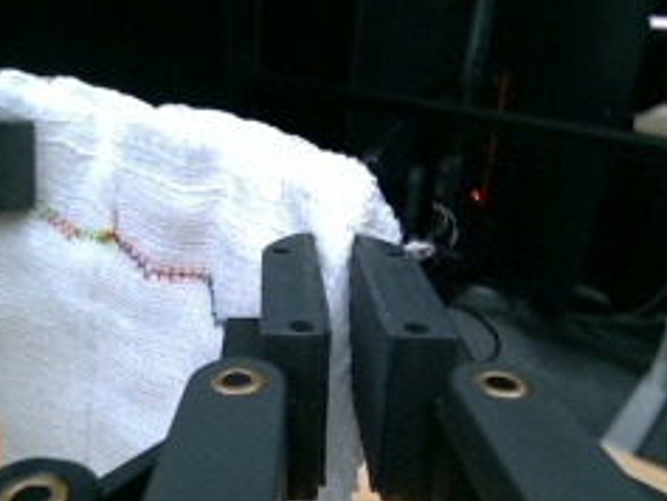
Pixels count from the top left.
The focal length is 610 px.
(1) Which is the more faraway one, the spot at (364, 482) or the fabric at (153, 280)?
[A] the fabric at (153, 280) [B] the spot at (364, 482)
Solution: B
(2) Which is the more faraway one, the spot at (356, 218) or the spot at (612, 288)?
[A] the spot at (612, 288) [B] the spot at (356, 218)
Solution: A
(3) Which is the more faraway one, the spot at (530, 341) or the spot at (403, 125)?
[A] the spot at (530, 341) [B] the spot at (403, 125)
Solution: A
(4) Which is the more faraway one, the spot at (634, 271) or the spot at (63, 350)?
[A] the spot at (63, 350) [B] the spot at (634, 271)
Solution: B
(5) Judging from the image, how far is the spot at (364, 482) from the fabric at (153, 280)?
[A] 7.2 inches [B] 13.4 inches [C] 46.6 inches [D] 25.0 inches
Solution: B
